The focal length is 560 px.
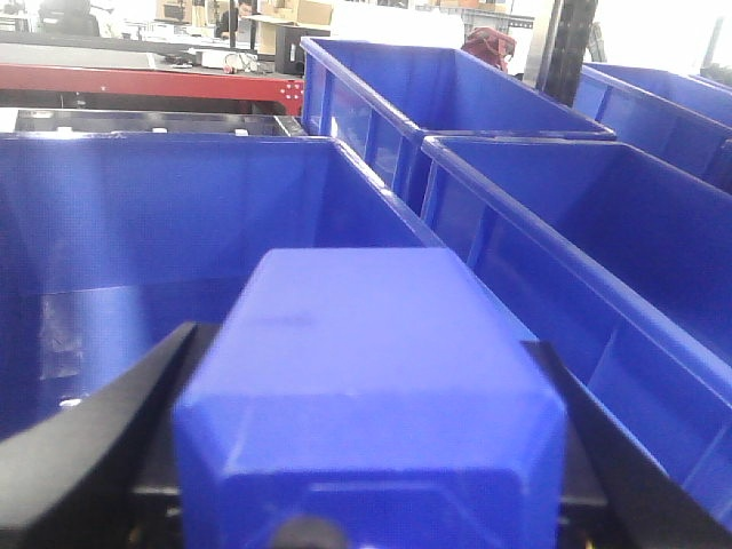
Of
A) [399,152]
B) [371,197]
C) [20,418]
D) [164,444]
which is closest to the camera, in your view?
[164,444]

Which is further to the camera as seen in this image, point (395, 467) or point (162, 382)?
point (162, 382)

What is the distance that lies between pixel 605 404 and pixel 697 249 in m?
0.37

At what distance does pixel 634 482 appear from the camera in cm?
7.5

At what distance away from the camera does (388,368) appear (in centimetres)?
7.5

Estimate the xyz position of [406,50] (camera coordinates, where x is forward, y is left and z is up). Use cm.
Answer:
(106.9, -10.2, 37.4)

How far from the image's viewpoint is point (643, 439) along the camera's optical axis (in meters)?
0.42

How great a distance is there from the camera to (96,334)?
1.766 ft

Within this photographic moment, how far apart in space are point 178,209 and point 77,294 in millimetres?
135

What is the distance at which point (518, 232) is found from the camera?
1.732 ft

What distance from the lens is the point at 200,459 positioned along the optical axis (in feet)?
0.21

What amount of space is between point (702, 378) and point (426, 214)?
0.36 meters

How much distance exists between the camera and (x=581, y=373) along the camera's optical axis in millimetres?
472

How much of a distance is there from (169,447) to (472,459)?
0.156 feet

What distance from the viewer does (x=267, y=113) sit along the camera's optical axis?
51.75 inches

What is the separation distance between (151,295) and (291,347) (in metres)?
0.56

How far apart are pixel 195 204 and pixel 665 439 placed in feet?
1.53

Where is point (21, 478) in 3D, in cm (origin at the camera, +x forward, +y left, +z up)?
(6.5, 3.8, -2.6)

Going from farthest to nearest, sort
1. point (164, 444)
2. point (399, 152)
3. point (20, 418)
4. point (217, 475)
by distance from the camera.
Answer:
1. point (399, 152)
2. point (20, 418)
3. point (164, 444)
4. point (217, 475)

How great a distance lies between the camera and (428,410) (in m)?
0.07

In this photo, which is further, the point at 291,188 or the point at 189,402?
the point at 291,188

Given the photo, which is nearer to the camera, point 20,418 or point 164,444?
point 164,444

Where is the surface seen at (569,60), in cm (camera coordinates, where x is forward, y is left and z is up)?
(111.5, -42.5, 37.1)
